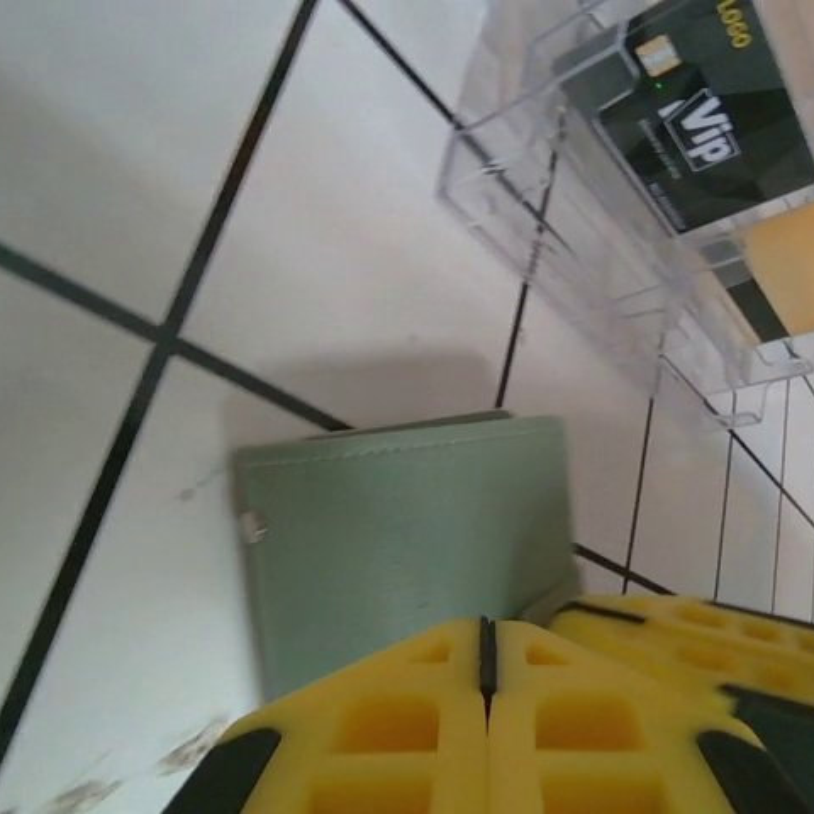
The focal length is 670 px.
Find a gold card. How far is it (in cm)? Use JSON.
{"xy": [808, 272], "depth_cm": 26.6}
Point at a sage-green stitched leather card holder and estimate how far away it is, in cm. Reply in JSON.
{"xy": [397, 526], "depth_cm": 13.1}
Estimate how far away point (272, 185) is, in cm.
14.7
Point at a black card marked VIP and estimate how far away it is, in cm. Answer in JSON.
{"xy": [711, 144], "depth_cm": 21.2}
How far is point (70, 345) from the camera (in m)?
0.114
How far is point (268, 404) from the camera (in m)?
0.144
